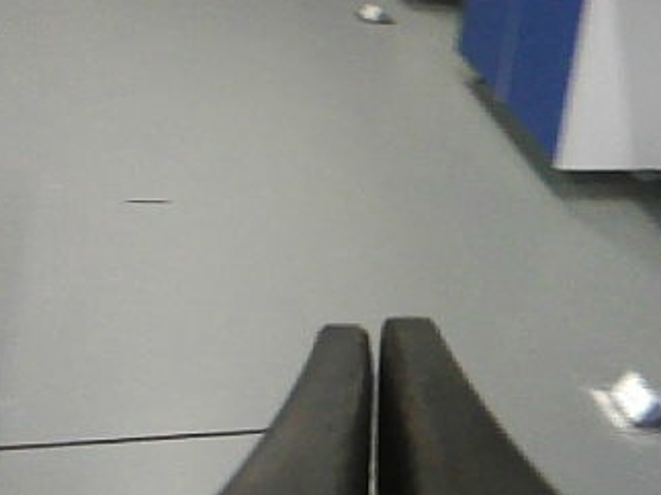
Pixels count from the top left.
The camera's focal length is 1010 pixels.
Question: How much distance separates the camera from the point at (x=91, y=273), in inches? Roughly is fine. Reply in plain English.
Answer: Along the camera's viewing axis, the point at (x=91, y=273) is 75 in out.

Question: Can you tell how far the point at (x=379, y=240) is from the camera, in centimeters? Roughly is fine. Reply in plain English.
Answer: From the viewpoint of this photo, the point at (x=379, y=240) is 205 cm away.

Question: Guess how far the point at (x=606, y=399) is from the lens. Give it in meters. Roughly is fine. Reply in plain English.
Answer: The z-distance from the camera to the point at (x=606, y=399) is 1.67 m.

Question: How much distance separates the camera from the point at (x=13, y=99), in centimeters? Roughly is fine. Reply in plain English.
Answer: The point at (x=13, y=99) appears at a camera distance of 256 cm.

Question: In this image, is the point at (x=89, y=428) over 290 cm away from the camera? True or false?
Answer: False.

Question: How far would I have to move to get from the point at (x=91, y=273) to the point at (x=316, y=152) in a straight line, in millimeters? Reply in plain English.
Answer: Between the point at (x=91, y=273) and the point at (x=316, y=152), the distance is 714 mm.

